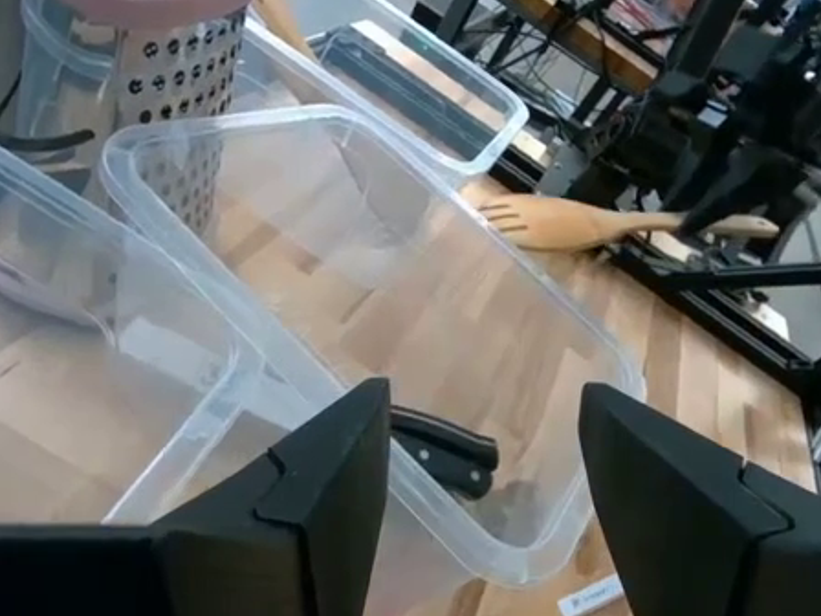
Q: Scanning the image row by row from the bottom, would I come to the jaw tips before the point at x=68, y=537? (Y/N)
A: N
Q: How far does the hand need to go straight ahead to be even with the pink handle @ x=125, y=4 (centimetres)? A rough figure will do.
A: 17 centimetres
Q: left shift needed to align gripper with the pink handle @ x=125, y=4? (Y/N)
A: Y
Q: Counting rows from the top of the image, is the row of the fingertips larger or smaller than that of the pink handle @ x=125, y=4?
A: larger
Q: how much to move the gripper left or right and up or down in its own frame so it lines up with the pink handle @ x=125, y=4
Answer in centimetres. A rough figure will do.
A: left: 14 centimetres and up: 9 centimetres
